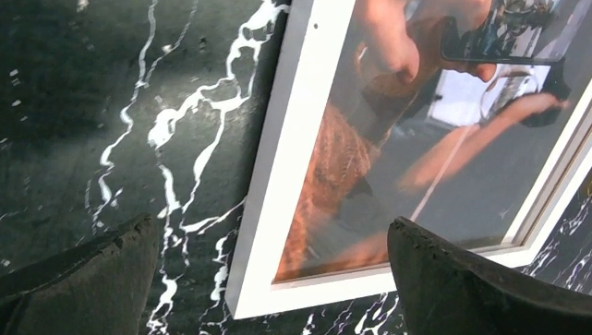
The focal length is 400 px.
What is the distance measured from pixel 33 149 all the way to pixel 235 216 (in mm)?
112

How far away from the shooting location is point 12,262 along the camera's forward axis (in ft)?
0.61

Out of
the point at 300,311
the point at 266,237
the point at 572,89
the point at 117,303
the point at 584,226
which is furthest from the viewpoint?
the point at 584,226

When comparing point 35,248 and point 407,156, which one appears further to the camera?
point 407,156

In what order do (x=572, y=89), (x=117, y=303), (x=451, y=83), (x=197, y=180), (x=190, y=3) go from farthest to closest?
(x=572, y=89) → (x=451, y=83) → (x=197, y=180) → (x=190, y=3) → (x=117, y=303)

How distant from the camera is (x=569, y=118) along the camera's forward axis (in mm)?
360

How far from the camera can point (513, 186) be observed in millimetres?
373

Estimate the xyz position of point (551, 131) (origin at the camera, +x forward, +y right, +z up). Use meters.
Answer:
(0.356, 0.223, 0.031)

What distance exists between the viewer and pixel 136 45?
0.17 meters

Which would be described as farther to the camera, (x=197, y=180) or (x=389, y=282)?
(x=389, y=282)

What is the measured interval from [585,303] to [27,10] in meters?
0.19

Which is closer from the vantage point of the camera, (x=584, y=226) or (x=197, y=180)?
(x=197, y=180)

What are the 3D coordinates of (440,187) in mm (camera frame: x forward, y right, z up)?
(318, 114, -16)

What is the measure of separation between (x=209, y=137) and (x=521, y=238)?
14.34 inches

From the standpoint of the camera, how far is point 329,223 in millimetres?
275

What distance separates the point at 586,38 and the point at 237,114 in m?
0.29

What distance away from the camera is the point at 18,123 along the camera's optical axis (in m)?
0.16

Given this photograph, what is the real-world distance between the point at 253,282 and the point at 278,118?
0.357ft

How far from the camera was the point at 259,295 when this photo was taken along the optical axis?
0.26 m

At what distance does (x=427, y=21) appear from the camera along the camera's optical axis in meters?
0.23

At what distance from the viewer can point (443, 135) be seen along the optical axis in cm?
28.8

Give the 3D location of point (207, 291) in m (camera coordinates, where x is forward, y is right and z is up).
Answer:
(0.257, -0.058, -0.081)

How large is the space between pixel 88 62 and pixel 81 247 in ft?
0.30
